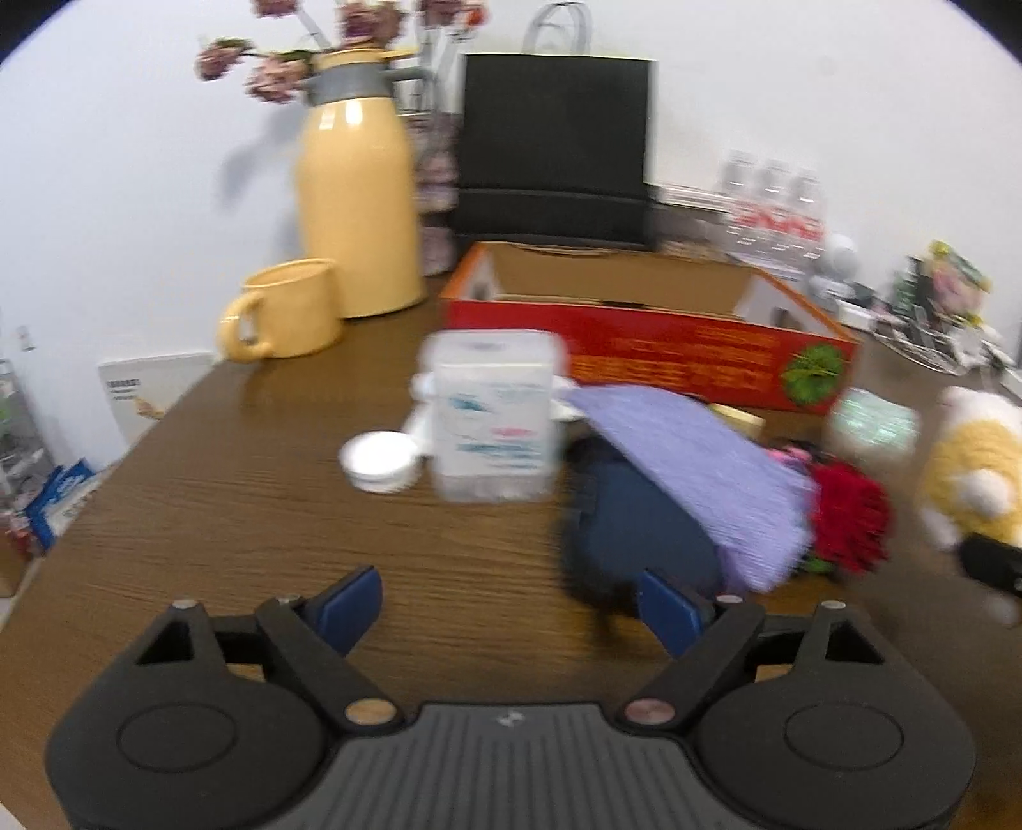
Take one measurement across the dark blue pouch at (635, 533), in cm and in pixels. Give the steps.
Physical size ~ 6.2 cm
Edge pixels: (577, 600), (668, 495)
Apparent size = sqrt((668 - 577)**2 + (600 - 495)**2) = 139 px
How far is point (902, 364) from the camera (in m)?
0.463
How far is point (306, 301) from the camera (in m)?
0.387
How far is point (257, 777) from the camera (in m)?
0.041
